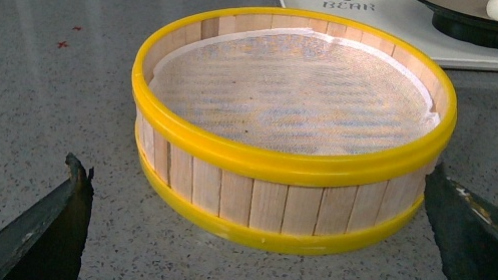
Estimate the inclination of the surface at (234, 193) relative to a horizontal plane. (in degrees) 89°
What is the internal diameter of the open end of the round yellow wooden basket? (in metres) 0.22 metres
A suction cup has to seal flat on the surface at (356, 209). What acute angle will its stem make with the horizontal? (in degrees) 1°
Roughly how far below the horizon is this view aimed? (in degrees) 37°
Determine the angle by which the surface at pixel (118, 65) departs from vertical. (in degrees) 90°
